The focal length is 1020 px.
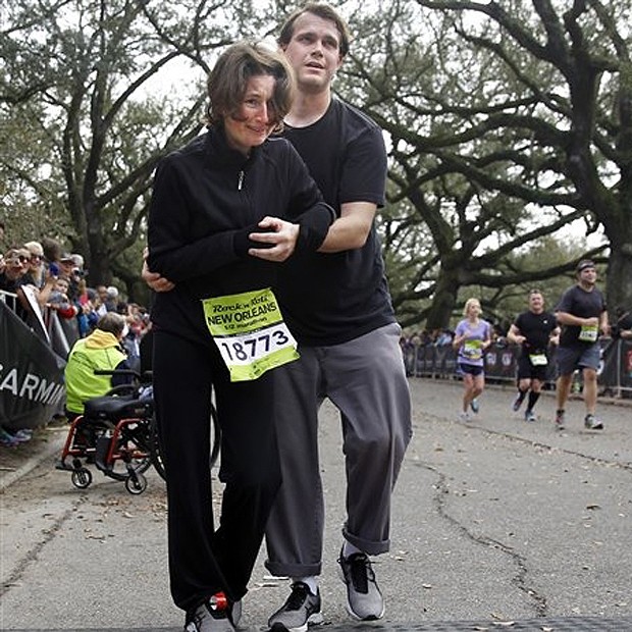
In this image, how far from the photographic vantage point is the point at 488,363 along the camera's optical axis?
28.0m

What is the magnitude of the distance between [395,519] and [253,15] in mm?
20007

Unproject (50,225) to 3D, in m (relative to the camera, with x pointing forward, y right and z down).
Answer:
(21.39, -5.57, -1.89)

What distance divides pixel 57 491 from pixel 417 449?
4.02m

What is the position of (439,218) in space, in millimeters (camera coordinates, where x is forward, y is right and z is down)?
(39219, 4765, -3746)

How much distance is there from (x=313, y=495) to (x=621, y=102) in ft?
81.0

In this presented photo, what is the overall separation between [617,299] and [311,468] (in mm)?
22393

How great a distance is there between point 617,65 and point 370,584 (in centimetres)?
2074

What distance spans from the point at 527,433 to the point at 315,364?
853 cm

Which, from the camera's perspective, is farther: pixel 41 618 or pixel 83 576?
pixel 83 576

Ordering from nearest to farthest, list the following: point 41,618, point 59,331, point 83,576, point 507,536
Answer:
point 41,618 < point 83,576 < point 507,536 < point 59,331

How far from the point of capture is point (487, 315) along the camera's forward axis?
53.4 meters

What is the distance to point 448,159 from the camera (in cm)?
2767

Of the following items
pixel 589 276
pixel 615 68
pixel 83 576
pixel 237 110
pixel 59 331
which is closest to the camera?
pixel 237 110

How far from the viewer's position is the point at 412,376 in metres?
39.2

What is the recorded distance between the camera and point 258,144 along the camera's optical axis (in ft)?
10.7

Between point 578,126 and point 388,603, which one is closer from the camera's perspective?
point 388,603

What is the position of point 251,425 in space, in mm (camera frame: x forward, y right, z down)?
(3236, -206, 348)

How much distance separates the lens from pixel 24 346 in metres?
8.16

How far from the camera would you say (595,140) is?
25703 mm

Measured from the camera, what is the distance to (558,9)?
24344 millimetres

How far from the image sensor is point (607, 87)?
29234mm

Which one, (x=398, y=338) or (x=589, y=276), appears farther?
(x=589, y=276)
